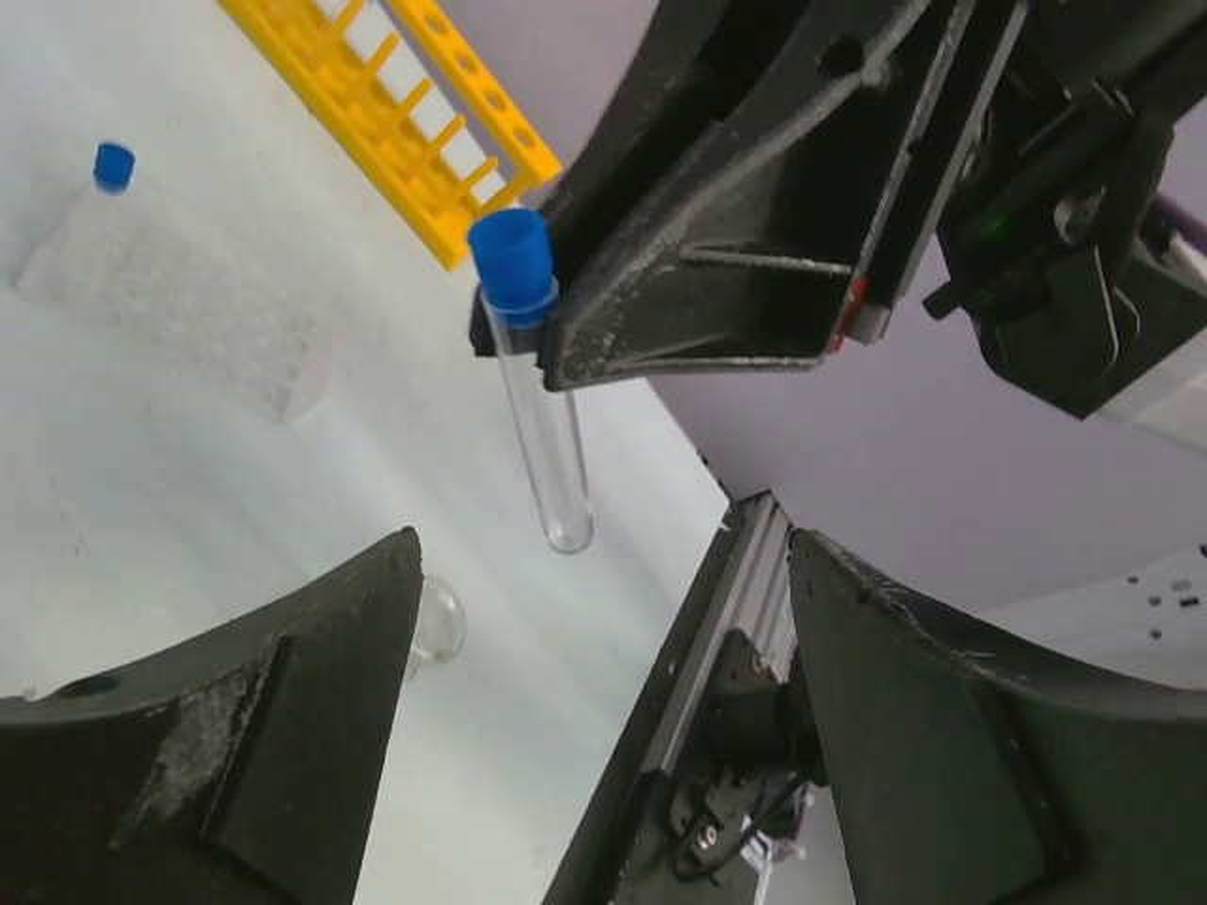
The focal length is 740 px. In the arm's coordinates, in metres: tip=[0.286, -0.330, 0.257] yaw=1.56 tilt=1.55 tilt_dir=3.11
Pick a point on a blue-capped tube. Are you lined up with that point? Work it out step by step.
Blue-capped tube: at (510, 240)
Spot straight below the gripper: (145, 775)
Error right in the picture ≈ -0.050 m (as if seen from straight overhead; perspective puts the point's pixel right of the landing spot)
Error up in the picture ≈ 0.022 m
Picture right, in the arm's axes = (cos(yaw), sin(yaw)) = (cos(1.56), sin(1.56)) = (0.011, 1.000)
Picture up, in the arm's axes = (-sin(yaw), cos(yaw)) = (-1.000, 0.011)
Move = error right × picture right + error up × picture up = -0.050 × (0.011, 1.000) + 0.022 × (-1.000, 0.011) = (-0.023, -0.050) m
New position = tip + move = (0.286, -0.330) + (-0.023, -0.050) = (0.263, -0.380) m
Distance to move = √((-0.023)² + (-0.050)²) = 0.055 m
Lined up (within 0.02 m)? 0.055 ≥ 0.02, so no
